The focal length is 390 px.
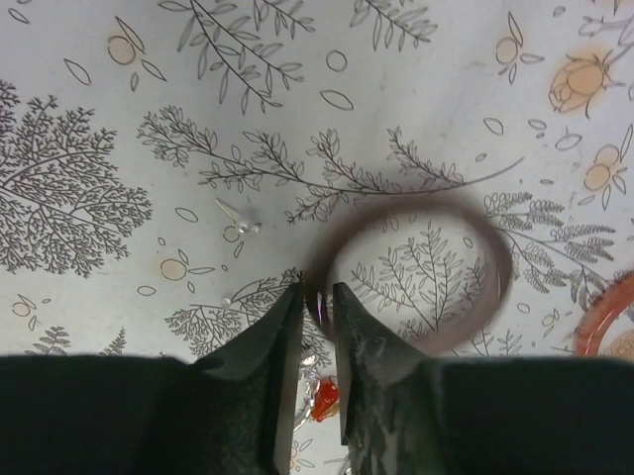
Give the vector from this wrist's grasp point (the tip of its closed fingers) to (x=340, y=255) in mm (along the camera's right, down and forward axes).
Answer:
(8, -13, -2)

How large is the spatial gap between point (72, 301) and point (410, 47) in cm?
14.6

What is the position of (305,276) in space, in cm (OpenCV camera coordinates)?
(-0.6, 1.3, 14.9)

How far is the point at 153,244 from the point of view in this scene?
0.445ft

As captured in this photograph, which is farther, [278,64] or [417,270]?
[417,270]

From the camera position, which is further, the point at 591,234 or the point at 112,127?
the point at 591,234

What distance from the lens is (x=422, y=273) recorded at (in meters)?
0.156

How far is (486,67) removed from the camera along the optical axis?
12.4cm

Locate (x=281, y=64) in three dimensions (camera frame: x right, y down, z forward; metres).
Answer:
(-0.012, -0.053, 0.116)

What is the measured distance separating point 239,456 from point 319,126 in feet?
0.327

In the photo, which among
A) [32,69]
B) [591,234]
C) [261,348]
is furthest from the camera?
[591,234]

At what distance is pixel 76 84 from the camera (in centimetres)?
11.1

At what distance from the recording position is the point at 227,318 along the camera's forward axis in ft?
0.501

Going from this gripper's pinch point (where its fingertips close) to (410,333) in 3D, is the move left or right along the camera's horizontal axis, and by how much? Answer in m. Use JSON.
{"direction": "right", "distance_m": 0.040}

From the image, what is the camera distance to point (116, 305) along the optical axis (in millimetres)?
144

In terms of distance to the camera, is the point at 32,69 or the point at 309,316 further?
the point at 309,316

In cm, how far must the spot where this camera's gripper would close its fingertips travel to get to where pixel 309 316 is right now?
1.5

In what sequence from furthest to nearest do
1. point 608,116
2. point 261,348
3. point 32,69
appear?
point 608,116 > point 32,69 > point 261,348

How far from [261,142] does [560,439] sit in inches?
4.45

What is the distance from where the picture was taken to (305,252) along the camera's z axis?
14.5 cm

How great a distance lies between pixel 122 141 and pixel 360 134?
75 mm

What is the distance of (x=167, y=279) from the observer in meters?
0.142

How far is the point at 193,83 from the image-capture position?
11.5 centimetres

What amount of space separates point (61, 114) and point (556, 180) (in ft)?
0.557

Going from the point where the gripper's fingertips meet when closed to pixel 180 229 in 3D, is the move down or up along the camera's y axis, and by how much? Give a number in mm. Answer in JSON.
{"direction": "up", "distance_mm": 23}

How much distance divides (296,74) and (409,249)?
0.076 m

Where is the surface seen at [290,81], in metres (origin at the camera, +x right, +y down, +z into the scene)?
(-0.009, -0.049, 0.119)
